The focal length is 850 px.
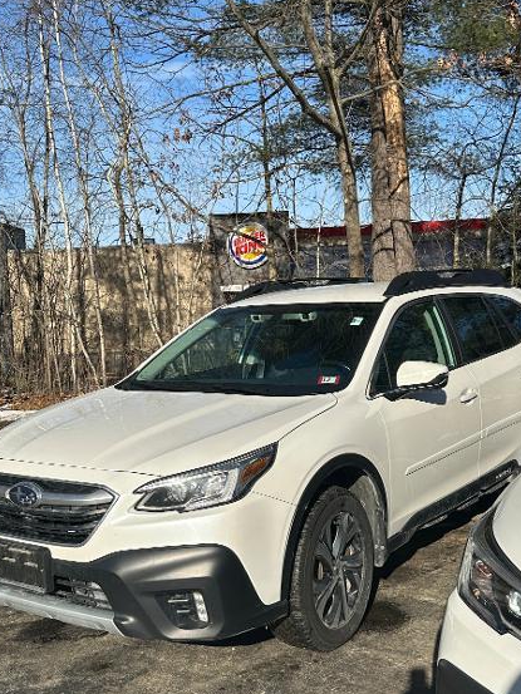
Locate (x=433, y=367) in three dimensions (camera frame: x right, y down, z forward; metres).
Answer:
(0.89, 0.10, 4.40)

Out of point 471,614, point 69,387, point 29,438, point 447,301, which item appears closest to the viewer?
point 471,614

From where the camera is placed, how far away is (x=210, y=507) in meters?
3.38

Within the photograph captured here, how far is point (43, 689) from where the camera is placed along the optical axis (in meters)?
3.59

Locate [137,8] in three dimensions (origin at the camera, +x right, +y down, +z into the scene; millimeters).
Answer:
(-1583, -4352, 10989)

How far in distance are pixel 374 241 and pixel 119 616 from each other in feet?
31.9

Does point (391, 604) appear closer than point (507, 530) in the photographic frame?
No

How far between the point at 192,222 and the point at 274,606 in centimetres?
1037

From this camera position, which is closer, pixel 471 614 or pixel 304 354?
pixel 471 614

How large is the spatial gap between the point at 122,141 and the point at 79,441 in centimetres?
1002

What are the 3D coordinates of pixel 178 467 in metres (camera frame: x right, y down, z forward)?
(-0.33, 0.49, 3.47)

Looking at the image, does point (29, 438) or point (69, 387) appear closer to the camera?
point (29, 438)

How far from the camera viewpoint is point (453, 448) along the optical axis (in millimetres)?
4897

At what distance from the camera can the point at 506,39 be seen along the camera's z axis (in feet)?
37.8

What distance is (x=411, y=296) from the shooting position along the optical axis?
5039mm

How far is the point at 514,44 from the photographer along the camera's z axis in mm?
12068

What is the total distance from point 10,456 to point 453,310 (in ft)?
9.57

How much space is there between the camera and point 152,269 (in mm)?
15948

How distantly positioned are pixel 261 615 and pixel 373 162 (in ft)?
32.8

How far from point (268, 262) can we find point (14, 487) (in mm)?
10671

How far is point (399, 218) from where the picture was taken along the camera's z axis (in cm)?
1244

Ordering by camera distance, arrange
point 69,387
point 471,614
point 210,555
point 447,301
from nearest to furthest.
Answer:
point 471,614 → point 210,555 → point 447,301 → point 69,387

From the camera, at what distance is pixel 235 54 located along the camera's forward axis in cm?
1040
